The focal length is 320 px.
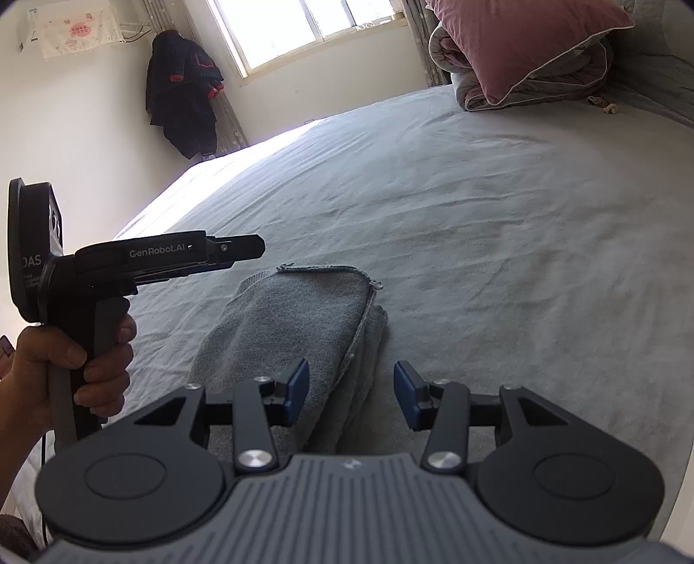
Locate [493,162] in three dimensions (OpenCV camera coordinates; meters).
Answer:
(0.211, -0.185, 0.419)

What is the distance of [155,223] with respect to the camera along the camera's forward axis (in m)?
0.940

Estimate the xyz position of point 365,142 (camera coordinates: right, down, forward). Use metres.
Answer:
(0.038, -0.359, 0.738)

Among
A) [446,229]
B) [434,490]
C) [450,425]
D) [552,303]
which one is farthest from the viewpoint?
[446,229]

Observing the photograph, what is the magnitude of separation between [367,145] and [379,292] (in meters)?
0.535

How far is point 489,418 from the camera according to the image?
84mm

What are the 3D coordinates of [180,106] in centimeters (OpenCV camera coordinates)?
(-126.7, -134.9, 187.7)

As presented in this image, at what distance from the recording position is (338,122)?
3.680 ft

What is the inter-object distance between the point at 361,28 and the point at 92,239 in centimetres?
231.1

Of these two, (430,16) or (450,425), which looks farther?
(430,16)

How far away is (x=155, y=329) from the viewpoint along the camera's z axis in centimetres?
39.4

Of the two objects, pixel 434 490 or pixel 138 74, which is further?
pixel 138 74

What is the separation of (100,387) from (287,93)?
2.603 metres

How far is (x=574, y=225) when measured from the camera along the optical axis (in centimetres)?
26.4

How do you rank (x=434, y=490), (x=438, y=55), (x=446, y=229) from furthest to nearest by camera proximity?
(x=438, y=55), (x=446, y=229), (x=434, y=490)

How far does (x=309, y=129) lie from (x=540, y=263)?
1210mm

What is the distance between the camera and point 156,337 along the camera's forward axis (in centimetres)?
37.6

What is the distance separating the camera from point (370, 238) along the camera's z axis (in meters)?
0.373

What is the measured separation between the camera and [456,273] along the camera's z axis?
28.0cm

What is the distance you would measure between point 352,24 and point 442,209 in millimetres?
2426

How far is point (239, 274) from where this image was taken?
41.3cm

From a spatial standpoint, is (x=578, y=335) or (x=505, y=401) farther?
(x=578, y=335)

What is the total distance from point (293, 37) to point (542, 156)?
8.105 feet
